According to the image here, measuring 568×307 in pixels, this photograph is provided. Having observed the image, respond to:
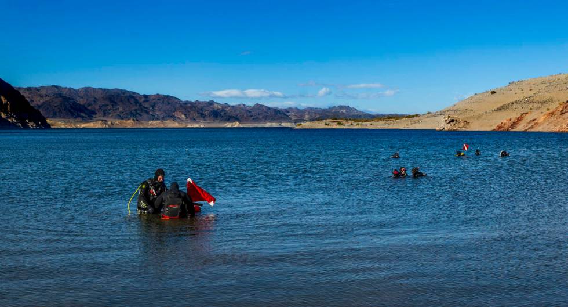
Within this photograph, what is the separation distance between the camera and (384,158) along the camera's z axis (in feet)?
168

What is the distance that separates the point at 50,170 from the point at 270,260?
109ft

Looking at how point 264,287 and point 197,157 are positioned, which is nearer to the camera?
point 264,287

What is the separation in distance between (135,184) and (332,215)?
15.4 meters

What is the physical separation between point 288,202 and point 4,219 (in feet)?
34.0

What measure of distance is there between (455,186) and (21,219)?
19.8 meters

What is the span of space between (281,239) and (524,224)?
745cm

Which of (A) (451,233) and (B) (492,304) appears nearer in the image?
(B) (492,304)

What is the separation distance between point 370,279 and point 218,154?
53.0m

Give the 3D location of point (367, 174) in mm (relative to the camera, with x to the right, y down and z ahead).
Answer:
(5540, 1419, 33188)

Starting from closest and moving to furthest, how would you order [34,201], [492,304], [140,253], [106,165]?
1. [492,304]
2. [140,253]
3. [34,201]
4. [106,165]

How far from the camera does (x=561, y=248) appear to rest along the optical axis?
471 inches

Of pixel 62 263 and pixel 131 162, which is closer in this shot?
pixel 62 263

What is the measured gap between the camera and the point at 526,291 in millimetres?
8898

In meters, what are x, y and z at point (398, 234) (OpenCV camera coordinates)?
(3.14, 2.23, 13.77)

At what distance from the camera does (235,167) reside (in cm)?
4006

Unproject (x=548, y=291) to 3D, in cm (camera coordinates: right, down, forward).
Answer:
(469, 244, 889)

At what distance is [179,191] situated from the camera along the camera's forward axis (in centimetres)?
1748

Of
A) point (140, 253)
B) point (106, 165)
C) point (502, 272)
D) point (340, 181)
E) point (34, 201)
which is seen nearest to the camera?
point (502, 272)

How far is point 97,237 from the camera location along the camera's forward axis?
1402 centimetres

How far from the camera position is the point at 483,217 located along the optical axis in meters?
16.5

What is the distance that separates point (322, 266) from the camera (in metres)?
10.6

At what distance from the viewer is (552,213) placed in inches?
670
